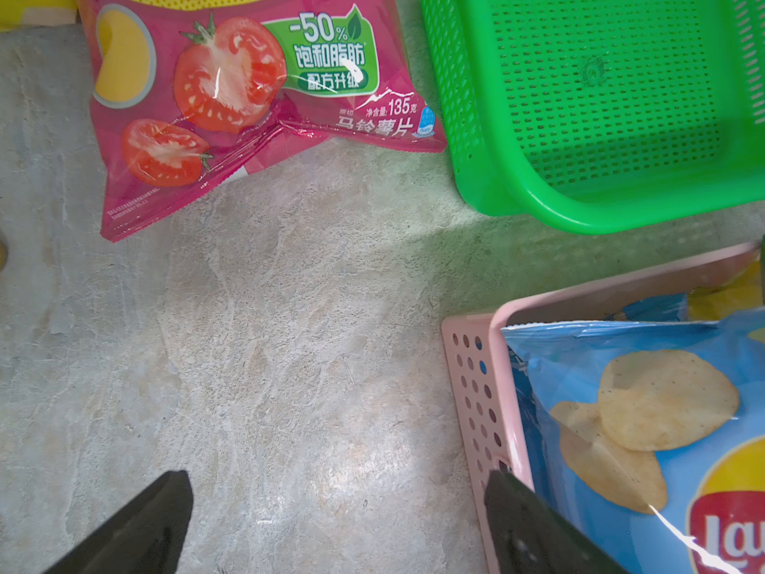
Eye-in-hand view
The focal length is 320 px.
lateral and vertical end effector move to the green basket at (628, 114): Right by 10.6 in; up by 3.8 in.
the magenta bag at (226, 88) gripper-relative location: Left by 2.1 in; up by 4.0 in; forward by 4.5 in.
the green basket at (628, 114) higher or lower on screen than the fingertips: Higher.
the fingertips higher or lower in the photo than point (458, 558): Higher.
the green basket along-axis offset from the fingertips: 10.9 in.
